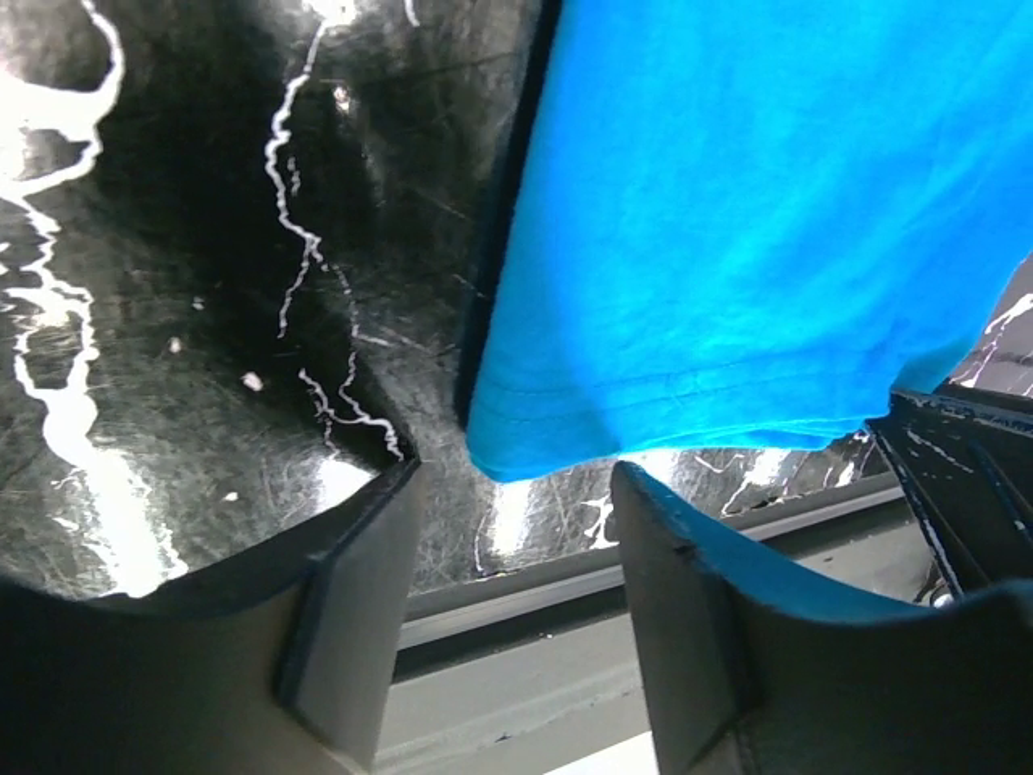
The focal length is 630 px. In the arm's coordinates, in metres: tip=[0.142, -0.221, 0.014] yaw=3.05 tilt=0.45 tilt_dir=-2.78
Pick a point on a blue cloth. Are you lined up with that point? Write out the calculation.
Blue cloth: pixel (772, 217)
Going straight down, the gripper lands at: (510, 475)
Gap right in the picture ≈ 0.062 m
Gap up in the picture ≈ 0.054 m
Picture right, in the arm's axes = (cos(yaw), sin(yaw)) = (cos(3.05), sin(3.05)) = (-0.996, 0.091)
Picture up, in the arm's axes = (-sin(yaw), cos(yaw)) = (-0.091, -0.996)
Move = gap right · picture right + gap up · picture up = 0.062 · (-0.996, 0.091) + 0.054 · (-0.091, -0.996) = (-0.067, -0.048) m
Target = tip + move = (0.142, -0.221) + (-0.067, -0.048) = (0.075, -0.269) m
Length of the move = √((-0.067)² + (-0.048)²) = 0.082 m
Lined up (within 0.02 m)? 0.082 ≥ 0.02, so no
